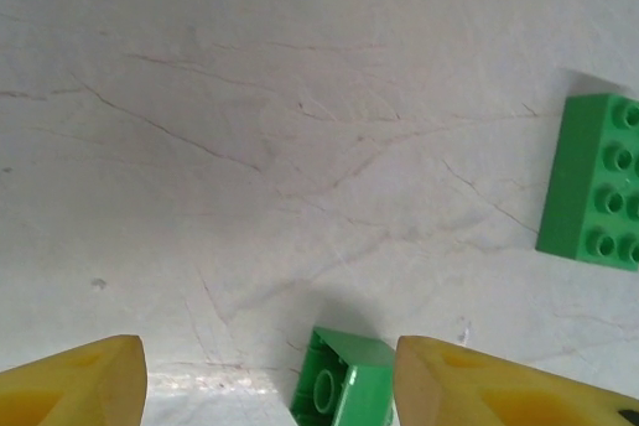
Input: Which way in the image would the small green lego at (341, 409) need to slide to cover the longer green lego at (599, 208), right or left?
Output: right
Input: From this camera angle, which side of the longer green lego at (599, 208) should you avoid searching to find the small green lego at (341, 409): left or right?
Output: right
